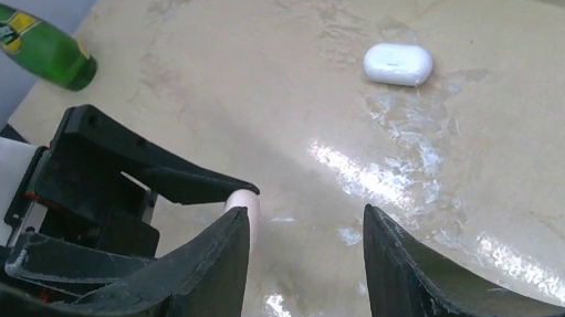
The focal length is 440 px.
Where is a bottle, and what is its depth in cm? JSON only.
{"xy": [30, 40], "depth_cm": 51.8}
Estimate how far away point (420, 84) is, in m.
0.415
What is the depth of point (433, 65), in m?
0.422
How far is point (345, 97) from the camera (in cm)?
44.5
